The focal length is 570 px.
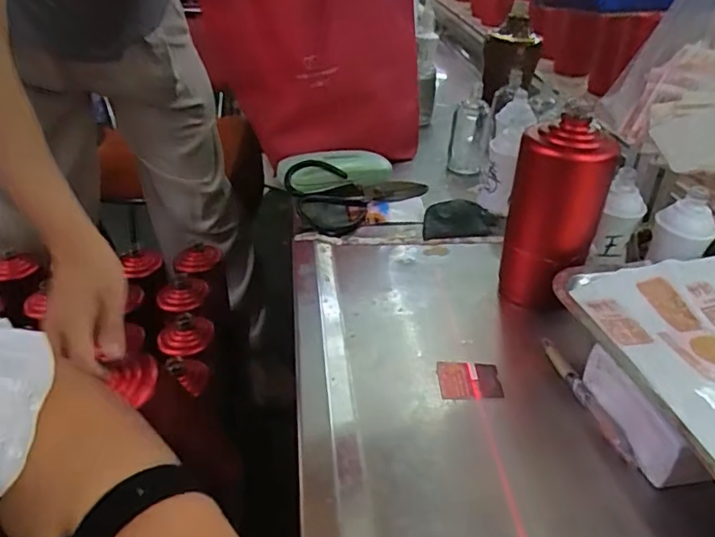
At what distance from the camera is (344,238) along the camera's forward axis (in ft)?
2.130

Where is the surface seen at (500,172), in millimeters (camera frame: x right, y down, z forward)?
(177, -118, 701)

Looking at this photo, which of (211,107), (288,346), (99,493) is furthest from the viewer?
(288,346)

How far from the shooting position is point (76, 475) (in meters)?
0.283

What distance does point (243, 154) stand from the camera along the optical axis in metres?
1.551

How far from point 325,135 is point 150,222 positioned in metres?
0.596

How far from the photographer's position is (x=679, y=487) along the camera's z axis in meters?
0.394

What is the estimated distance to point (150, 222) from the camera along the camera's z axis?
1253 millimetres

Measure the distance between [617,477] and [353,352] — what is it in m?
0.223

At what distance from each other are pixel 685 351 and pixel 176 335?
0.632 meters

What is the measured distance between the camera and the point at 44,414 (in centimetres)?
30.6

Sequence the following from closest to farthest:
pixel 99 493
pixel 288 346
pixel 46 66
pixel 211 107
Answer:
1. pixel 99 493
2. pixel 46 66
3. pixel 211 107
4. pixel 288 346

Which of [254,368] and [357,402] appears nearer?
[357,402]

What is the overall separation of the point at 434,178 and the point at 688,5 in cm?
40.4

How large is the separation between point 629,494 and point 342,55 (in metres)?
0.606

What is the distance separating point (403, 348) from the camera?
504 millimetres

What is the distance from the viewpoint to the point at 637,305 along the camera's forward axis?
488mm

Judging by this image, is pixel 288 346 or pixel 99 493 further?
pixel 288 346

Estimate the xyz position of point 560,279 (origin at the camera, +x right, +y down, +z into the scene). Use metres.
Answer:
(0.179, 0.010, 0.498)

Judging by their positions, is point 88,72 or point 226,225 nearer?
point 88,72

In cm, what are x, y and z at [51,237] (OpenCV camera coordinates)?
(-28.2, -2.9, 53.9)

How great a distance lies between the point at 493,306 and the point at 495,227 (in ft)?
0.493

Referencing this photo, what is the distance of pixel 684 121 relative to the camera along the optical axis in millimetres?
497
